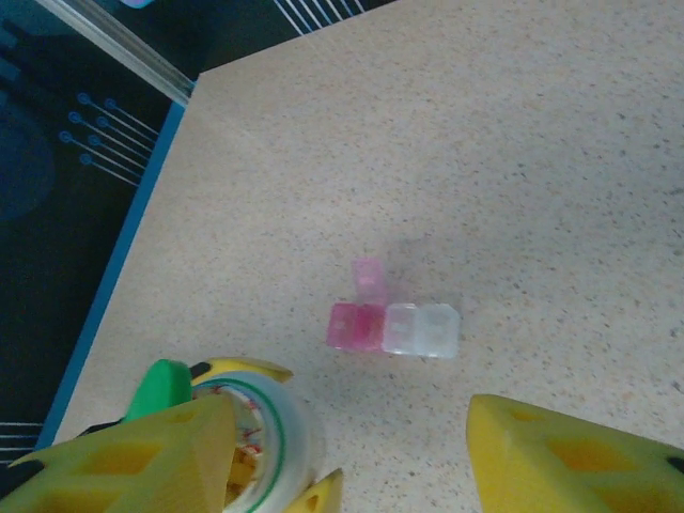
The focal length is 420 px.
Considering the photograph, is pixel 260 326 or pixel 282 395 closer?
pixel 282 395

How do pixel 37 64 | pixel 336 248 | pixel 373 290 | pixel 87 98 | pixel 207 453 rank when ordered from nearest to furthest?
pixel 207 453
pixel 373 290
pixel 336 248
pixel 37 64
pixel 87 98

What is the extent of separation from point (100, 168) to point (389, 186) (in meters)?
0.562

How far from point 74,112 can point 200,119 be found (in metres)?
0.203

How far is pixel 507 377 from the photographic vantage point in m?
0.299

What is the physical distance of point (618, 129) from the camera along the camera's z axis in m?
0.314

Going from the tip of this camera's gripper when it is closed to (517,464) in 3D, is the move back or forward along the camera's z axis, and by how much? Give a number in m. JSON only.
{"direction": "back", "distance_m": 0.026}

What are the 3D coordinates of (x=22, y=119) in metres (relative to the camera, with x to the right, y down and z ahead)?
(-0.487, -0.215, 0.629)

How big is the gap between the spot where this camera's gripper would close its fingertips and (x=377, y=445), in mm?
268

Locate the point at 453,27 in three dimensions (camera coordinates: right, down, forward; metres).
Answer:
(0.119, -0.253, 0.450)

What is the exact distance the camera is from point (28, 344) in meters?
0.646

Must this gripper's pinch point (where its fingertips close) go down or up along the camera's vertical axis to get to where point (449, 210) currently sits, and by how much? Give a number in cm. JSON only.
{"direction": "up", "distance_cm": 8.0}

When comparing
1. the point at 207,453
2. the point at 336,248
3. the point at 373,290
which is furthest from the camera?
the point at 336,248

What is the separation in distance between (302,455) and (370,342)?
0.692 ft

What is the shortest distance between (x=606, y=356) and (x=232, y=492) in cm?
25.5

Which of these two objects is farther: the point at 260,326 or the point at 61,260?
the point at 61,260

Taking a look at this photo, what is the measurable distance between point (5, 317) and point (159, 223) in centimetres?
26.3

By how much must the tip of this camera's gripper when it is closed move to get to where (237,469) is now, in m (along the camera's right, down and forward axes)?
(-0.030, 0.023, 0.021)

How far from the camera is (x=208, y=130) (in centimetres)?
67.7

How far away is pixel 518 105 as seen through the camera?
371 mm

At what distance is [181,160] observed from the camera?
0.694 metres

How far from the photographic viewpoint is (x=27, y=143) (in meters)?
0.634

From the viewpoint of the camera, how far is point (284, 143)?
547mm

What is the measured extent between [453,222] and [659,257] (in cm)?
15.0

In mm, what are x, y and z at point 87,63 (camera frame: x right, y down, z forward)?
(-431, -332, 696)

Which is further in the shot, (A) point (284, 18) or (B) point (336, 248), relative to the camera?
(A) point (284, 18)

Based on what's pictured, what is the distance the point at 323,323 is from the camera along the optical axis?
16.09 inches
